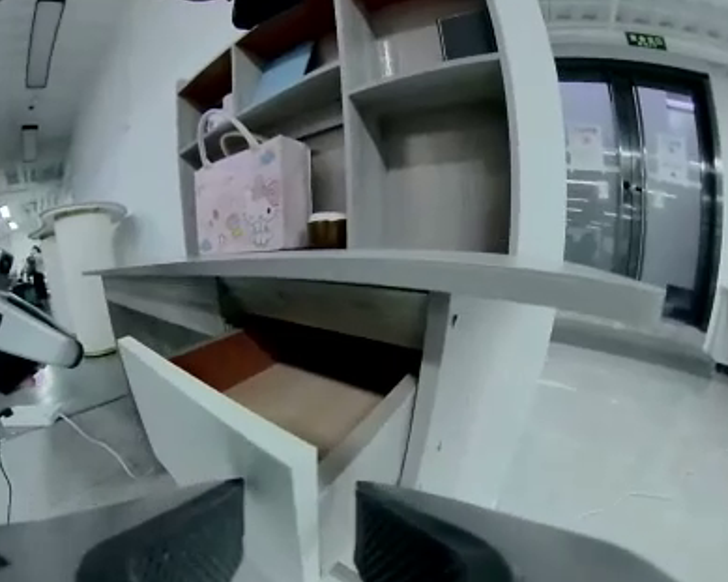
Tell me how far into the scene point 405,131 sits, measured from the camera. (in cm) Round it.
Estimated at 56 centimeters.

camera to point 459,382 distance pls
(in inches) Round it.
Close to 7 inches.

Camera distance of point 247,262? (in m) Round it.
Point 247,262 sits about 0.16 meters away.

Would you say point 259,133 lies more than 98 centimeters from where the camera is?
Nope.

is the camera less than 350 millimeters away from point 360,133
Nope.

